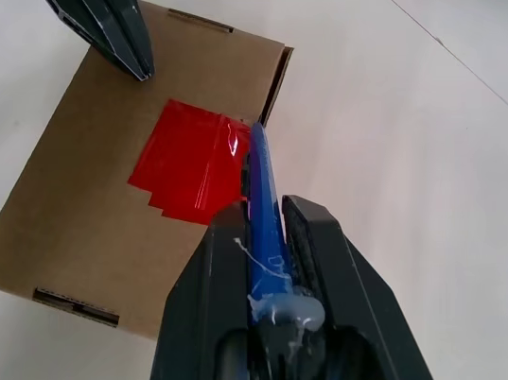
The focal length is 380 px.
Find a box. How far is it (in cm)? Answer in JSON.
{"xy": [77, 243], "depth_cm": 13.1}
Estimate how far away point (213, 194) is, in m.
0.143
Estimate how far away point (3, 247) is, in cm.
12.7
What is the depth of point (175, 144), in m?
0.150
